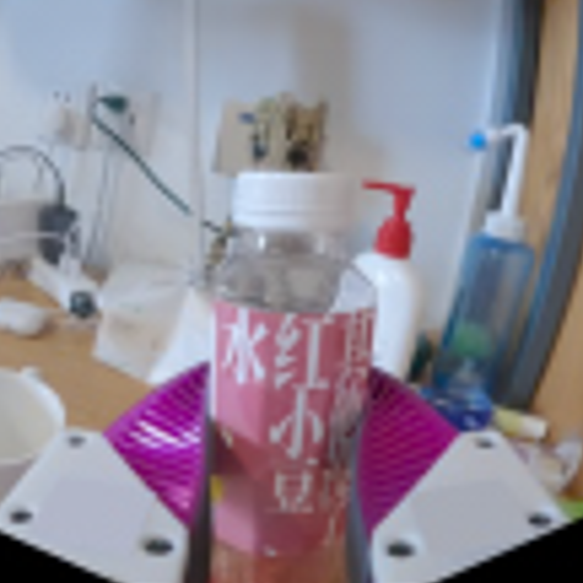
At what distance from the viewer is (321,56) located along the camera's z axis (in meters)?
0.49

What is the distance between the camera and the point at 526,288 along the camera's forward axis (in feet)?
1.28

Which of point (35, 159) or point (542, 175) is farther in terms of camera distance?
point (35, 159)

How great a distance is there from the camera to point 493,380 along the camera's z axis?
422 millimetres

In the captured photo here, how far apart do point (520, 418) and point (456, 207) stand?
0.897 ft

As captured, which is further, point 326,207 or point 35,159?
point 35,159

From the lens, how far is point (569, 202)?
332 millimetres

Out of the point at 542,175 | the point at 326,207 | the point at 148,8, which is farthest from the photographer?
the point at 148,8

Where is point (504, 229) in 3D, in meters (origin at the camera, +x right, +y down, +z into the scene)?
(0.185, -0.046, 0.379)

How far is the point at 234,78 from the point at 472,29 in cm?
29.2

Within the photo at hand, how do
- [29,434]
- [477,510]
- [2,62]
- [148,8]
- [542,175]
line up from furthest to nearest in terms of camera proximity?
[2,62]
[148,8]
[542,175]
[29,434]
[477,510]

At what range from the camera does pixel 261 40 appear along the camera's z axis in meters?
0.49

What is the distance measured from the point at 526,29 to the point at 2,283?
666 millimetres

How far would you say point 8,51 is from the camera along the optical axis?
1.668ft

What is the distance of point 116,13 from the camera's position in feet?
1.59

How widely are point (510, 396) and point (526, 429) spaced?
43mm

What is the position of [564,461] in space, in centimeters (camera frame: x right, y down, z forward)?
(20.2, 14.3, 29.6)

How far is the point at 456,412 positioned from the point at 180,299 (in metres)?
0.24

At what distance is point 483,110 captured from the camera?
49.6 centimetres

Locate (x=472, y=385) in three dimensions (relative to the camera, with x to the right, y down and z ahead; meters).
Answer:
(0.154, 0.089, 0.386)

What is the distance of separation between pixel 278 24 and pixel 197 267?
298mm

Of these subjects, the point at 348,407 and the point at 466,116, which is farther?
the point at 466,116

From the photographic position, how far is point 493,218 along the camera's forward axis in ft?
1.27
